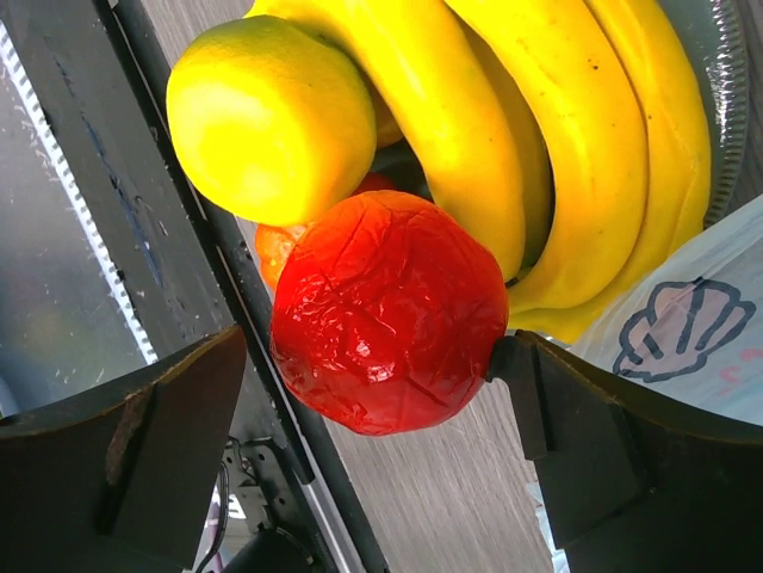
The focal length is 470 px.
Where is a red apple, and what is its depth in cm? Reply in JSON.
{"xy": [388, 310], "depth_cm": 12.6}
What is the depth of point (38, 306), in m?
0.47
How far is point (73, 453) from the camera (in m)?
0.07
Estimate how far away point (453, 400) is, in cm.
13.7
